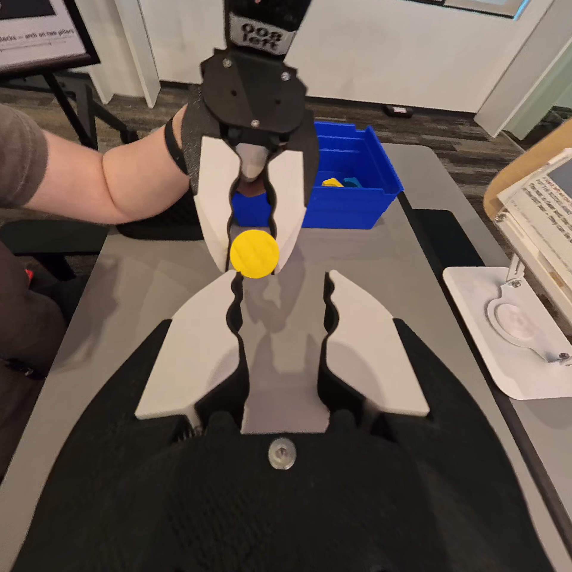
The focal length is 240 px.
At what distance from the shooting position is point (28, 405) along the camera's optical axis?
1.056 ft

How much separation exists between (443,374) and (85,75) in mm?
3296

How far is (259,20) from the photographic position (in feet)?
0.44

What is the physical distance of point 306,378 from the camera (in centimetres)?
32.1

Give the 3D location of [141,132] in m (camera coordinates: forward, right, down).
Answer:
(1.843, -1.111, -1.179)

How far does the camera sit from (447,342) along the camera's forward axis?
0.37 metres

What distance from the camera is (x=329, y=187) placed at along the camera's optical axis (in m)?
0.38

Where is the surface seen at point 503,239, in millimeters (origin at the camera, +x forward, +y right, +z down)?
(1647, 1489, -316)

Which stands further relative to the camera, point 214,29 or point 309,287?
point 214,29

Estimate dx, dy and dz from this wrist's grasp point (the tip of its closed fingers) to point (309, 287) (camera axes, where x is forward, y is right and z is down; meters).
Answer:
(0.253, 0.041, 0.009)

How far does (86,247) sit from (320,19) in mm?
2707

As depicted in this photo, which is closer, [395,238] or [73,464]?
[73,464]

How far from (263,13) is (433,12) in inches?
123.76

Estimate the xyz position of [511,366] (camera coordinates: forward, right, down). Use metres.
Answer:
(0.357, 0.336, 0.120)

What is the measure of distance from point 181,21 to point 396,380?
9.778 feet

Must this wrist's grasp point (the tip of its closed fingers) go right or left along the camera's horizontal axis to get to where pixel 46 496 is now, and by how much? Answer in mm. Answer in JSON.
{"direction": "left", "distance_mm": 46}

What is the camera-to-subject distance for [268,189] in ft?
0.60

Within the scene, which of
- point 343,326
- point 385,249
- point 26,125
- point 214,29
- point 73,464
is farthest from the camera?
point 214,29

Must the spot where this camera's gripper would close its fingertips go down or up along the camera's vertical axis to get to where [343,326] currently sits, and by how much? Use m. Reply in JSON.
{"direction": "down", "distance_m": 0.022}

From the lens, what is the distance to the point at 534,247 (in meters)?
0.29

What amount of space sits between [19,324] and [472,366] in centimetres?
63.2

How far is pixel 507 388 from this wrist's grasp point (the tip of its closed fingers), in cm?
40.0

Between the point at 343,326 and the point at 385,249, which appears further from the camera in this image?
the point at 385,249

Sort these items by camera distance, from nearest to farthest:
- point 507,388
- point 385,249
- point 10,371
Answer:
point 10,371, point 507,388, point 385,249

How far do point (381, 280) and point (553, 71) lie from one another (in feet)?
11.51

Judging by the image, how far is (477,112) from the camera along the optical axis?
270.7 centimetres

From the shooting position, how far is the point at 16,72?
1.844ft
